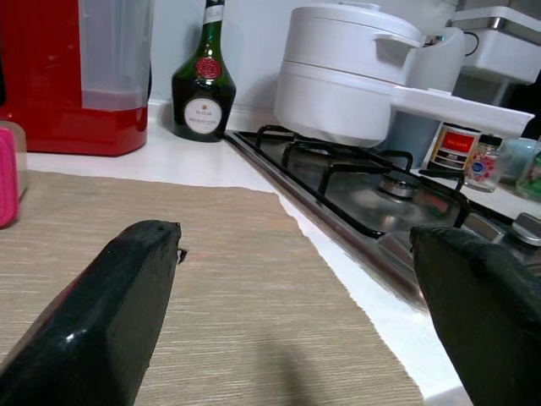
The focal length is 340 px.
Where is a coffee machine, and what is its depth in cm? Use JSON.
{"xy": [76, 55], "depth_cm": 34.5}
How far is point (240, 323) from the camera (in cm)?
17.8
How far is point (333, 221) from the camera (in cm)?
32.0
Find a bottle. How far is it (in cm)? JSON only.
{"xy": [204, 86], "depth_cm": 51.7}
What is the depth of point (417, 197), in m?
0.422
